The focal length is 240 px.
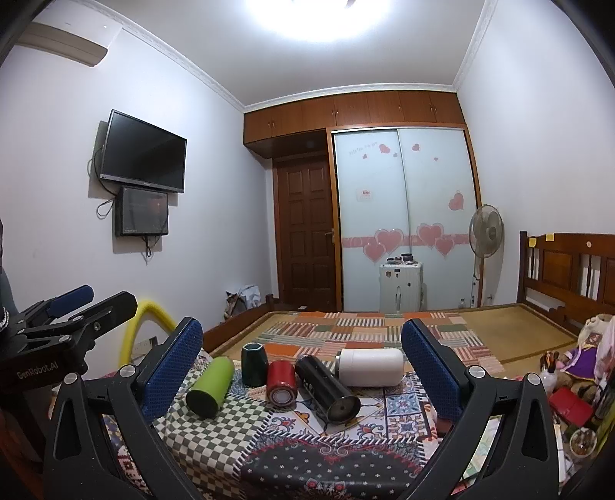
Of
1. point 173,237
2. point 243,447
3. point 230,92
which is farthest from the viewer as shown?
point 230,92

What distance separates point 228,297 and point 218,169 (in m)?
1.242

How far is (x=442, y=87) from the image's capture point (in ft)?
5.941

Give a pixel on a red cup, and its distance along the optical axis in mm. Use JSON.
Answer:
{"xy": [281, 381], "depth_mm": 396}

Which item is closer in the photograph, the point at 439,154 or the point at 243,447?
the point at 243,447

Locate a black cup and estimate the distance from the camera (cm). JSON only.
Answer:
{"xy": [327, 387], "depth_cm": 36.4}

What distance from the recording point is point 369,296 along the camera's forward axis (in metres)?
2.312

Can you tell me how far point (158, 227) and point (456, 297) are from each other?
2654 millimetres

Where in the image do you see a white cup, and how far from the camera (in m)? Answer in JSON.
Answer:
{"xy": [371, 367], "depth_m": 0.414}

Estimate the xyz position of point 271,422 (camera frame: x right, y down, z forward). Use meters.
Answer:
(-0.051, 0.295, 0.341)

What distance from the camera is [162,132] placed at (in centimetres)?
128.0

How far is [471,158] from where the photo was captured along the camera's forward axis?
6.055 ft

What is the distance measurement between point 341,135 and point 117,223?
7.261 ft

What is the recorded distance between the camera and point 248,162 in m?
2.697

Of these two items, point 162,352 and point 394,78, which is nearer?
point 162,352

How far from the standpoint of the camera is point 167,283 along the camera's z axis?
1.479 metres

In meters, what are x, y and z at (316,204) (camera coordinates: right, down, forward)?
(0.197, -0.646, 3.011)

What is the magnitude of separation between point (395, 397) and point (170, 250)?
164.0 centimetres

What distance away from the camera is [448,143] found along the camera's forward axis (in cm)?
192.1

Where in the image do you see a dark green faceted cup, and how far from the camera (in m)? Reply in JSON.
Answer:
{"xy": [254, 364], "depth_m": 0.476}

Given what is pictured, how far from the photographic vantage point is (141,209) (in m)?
1.188
